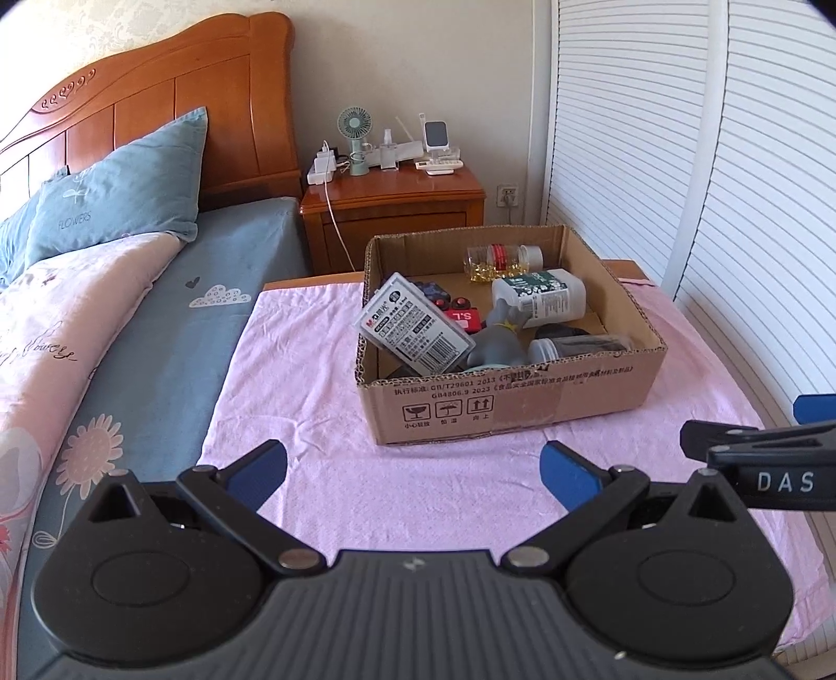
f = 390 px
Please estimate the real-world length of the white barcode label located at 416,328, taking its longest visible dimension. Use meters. 0.086 m
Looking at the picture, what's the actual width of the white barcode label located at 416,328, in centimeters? 5.1 cm
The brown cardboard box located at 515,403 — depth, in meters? 0.293 m
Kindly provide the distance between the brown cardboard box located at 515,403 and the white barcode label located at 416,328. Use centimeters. 9.7 cm
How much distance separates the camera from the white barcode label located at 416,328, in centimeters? 30.6 cm
